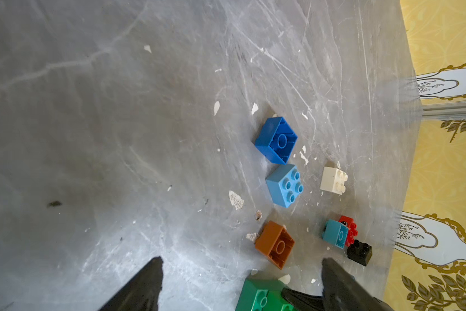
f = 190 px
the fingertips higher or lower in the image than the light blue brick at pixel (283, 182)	lower
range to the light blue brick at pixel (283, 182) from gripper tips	109 millimeters
